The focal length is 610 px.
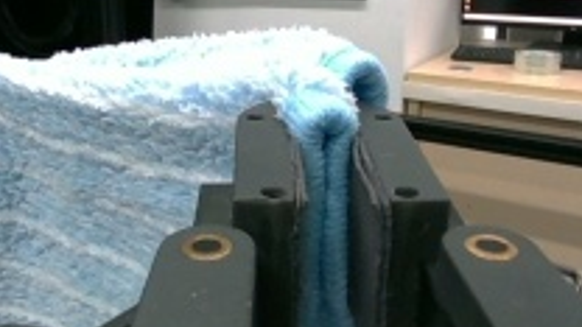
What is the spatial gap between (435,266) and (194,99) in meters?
0.054

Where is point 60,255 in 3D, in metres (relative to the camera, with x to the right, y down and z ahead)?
(-0.058, 0.023, 0.153)

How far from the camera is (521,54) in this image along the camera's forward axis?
144.2 centimetres

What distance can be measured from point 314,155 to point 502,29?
1842 millimetres

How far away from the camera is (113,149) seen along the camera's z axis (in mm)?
130

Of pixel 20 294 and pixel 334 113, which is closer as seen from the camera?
pixel 334 113

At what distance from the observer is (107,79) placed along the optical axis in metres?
0.132

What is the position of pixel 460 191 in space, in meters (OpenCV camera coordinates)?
(0.414, 0.066, 1.528)

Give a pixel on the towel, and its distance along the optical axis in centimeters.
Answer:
[118,141], 12.8 centimeters

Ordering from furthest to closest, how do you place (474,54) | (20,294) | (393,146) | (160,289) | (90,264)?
(474,54)
(20,294)
(90,264)
(393,146)
(160,289)

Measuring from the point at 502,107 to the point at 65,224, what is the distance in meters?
1.308

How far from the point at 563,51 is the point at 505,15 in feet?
0.676

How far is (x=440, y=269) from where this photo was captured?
72 millimetres

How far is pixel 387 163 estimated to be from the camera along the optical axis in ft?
0.286

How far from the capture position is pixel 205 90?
0.357ft

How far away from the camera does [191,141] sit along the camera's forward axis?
11.1 centimetres

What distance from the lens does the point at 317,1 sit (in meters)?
1.508

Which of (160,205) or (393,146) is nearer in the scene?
(393,146)
